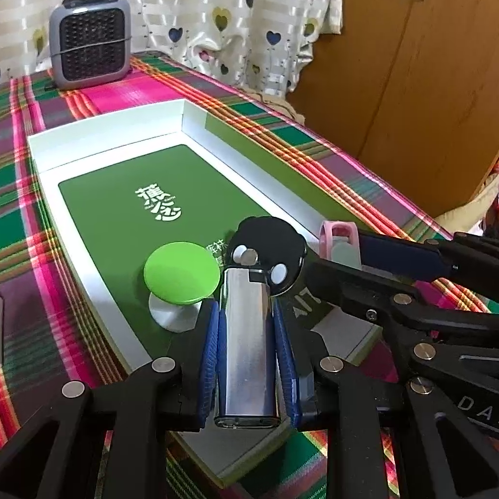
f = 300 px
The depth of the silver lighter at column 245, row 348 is 0.104 m.
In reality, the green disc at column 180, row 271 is 0.033 m wide.
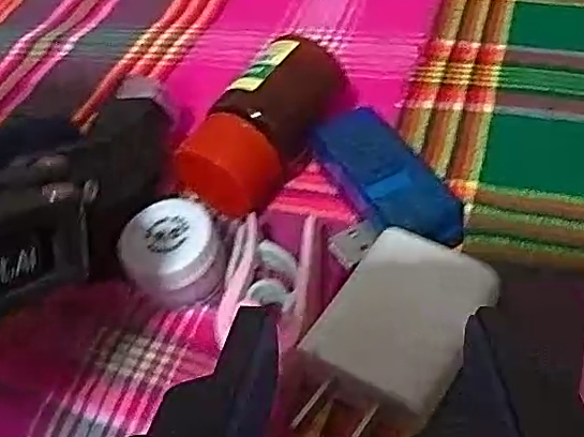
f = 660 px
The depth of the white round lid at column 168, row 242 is 0.169 m.
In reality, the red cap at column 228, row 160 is 0.029 m wide.
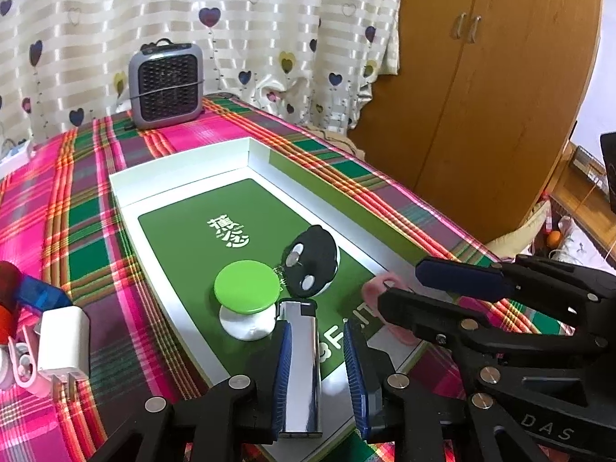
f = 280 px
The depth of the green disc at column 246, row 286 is 0.135 m.
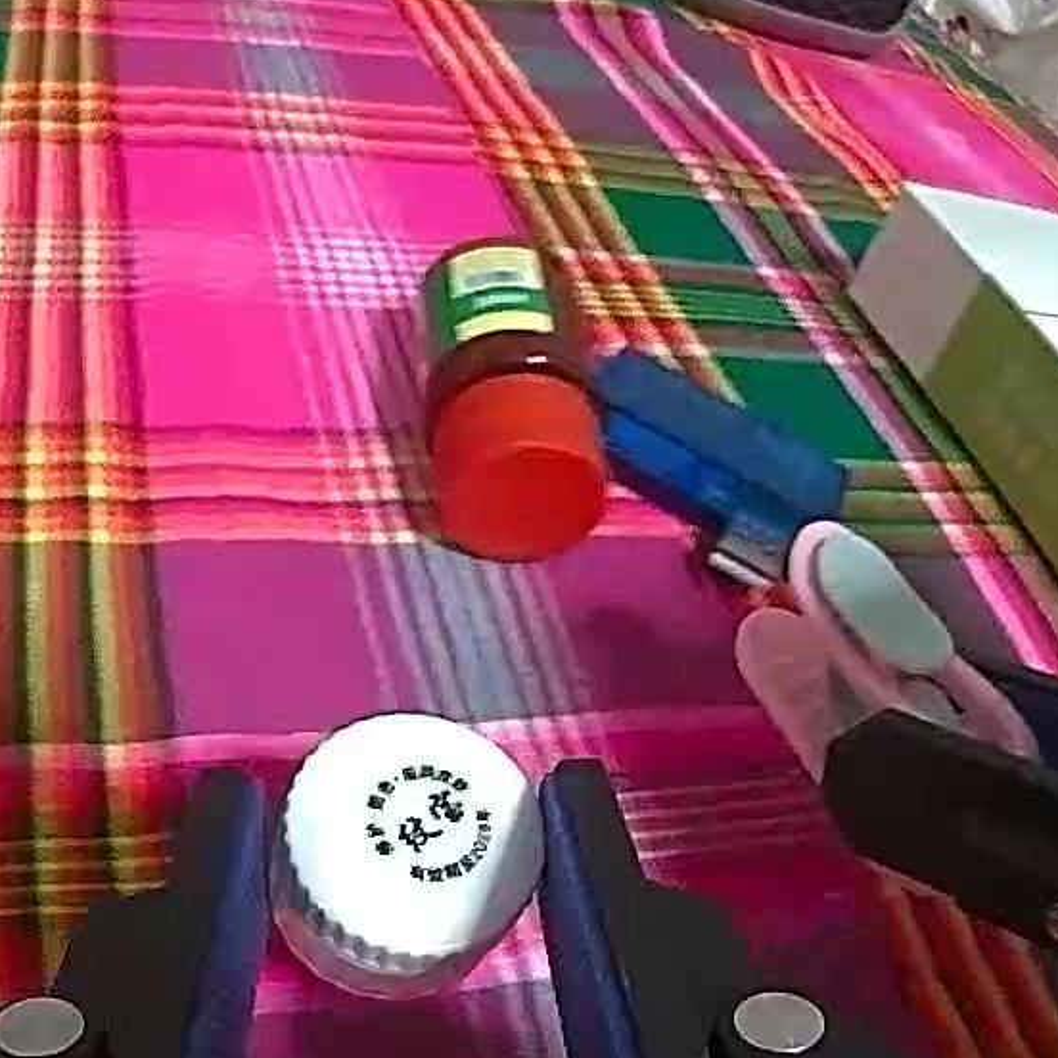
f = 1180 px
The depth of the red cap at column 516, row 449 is 0.181 m.
